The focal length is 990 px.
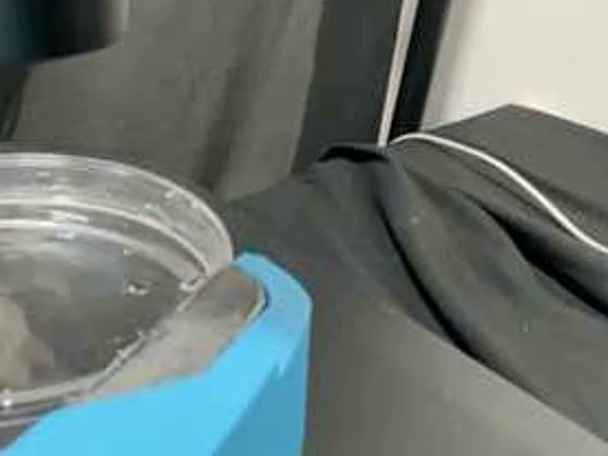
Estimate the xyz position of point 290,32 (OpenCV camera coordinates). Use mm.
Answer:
(-12, -173, 871)

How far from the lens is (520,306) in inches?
23.20

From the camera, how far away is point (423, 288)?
588mm

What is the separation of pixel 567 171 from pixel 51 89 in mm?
385

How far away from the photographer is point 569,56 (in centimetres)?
80.5

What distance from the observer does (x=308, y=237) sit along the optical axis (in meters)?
0.63

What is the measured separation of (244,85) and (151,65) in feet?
0.35

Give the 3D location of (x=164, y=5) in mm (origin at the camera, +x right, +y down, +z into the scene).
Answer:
(-108, -173, 765)

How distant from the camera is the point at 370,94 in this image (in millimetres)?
896

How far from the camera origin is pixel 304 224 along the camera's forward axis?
0.64 meters

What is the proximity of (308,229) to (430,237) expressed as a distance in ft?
0.25

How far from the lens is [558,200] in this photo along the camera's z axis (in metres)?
0.70

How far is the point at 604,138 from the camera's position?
80.0 cm

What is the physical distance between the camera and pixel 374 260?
2.001 feet

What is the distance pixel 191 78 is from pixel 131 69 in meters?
0.06

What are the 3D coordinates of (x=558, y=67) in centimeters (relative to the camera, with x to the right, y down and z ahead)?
(20.6, -13.0, 81.3)

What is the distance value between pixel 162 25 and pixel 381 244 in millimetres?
276
